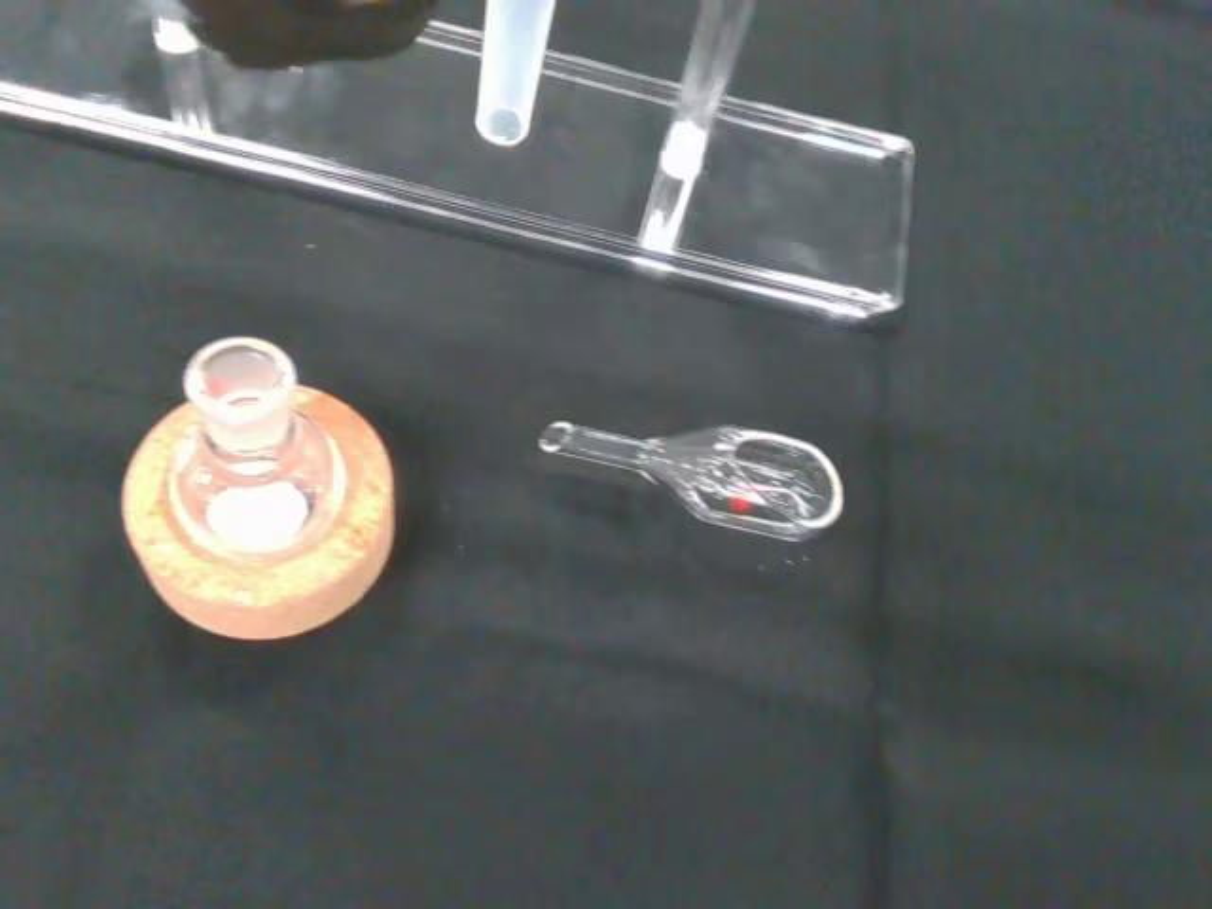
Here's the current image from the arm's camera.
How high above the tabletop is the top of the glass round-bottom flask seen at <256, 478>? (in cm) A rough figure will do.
Around 8 cm
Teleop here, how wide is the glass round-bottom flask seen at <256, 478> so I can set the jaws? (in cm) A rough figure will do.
Around 5 cm
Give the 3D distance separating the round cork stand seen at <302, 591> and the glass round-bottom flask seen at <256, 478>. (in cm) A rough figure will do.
Around 4 cm
